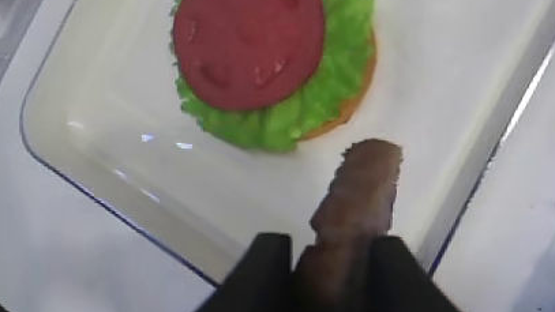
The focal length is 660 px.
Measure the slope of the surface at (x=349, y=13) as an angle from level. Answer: 1°
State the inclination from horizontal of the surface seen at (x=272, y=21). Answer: 3°
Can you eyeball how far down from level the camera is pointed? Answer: 63°
